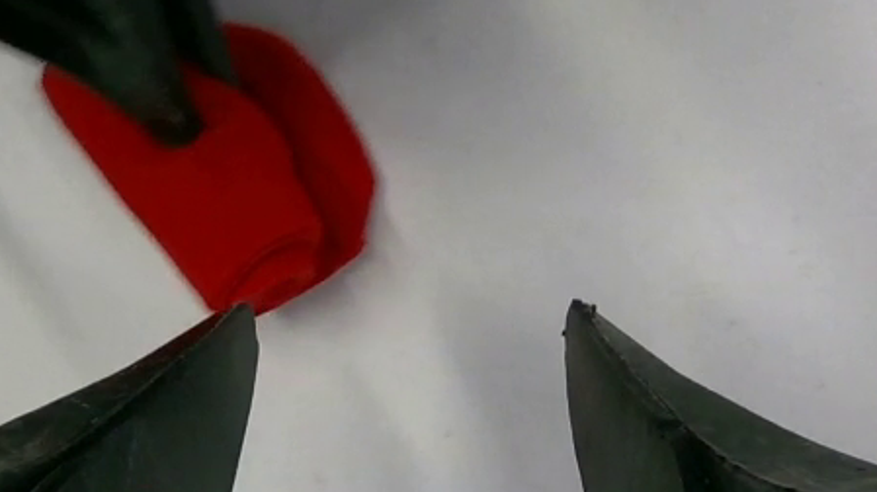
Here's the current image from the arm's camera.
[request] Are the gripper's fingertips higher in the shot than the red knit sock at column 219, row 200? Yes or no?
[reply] no
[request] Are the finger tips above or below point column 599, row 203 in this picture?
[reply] below
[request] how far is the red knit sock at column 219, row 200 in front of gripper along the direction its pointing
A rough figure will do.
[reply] 5 cm
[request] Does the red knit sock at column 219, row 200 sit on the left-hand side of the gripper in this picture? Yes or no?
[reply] yes
